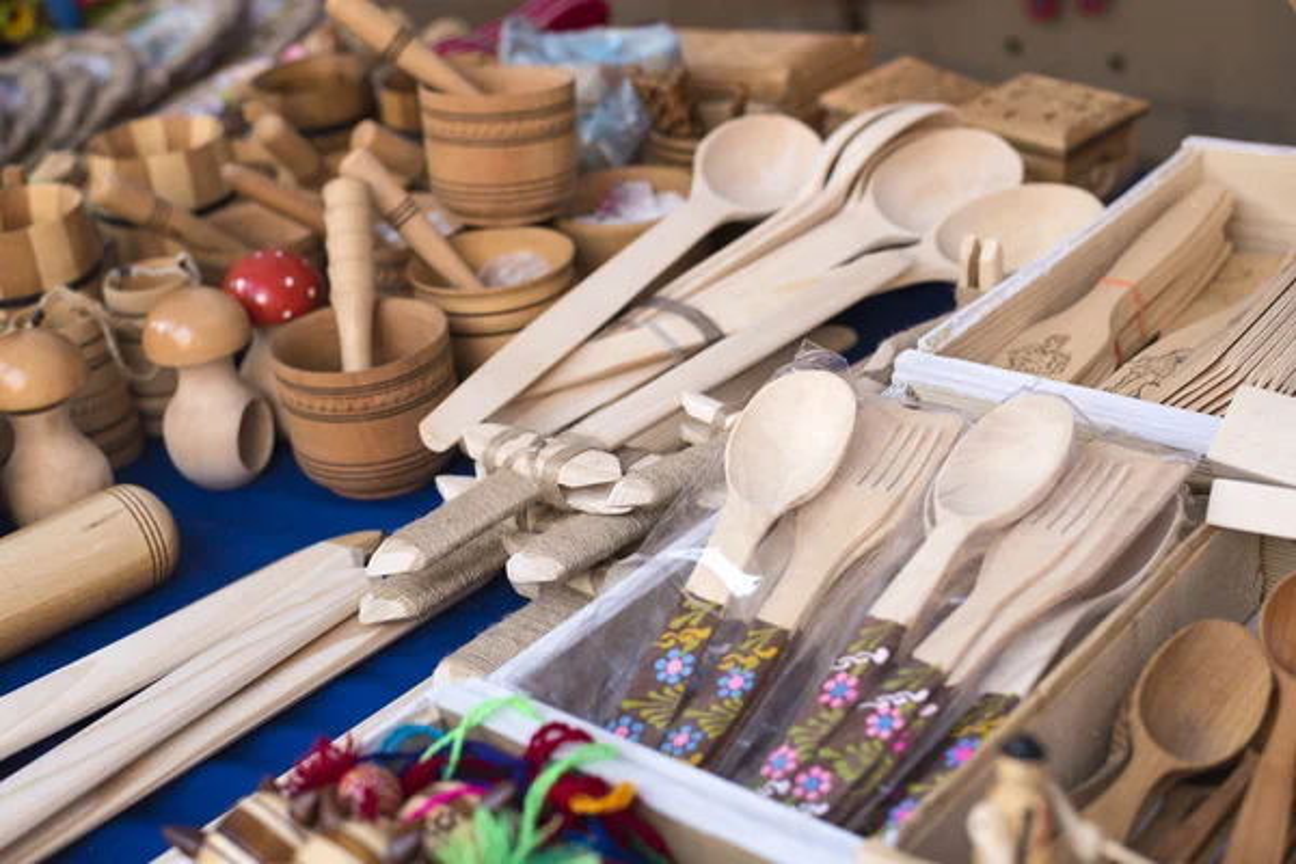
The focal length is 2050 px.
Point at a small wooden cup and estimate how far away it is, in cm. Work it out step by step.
Location: (368, 400)
Opposite edges: (348, 497), (385, 299)
Apparent size = √((385 - 348)² + (497 - 299)²) = 201 px
Physical size ≈ 10.0 cm
Depth = focal length × physical size / apparent size = 2050 × 10.0 / 201 = 102.0 cm
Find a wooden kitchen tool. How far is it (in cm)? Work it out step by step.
Location: (716, 197)
Opposite edges: (426, 443), (806, 128)
Apparent size = √((806 - 426)² + (443 - 128)²) = 494 px
Physical size ≈ 27.1 cm
Depth = focal length × physical size / apparent size = 2050 × 27.1 / 494 = 112.5 cm
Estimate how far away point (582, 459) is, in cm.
91.5
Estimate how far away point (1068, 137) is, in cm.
118.7
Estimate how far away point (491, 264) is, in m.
1.139
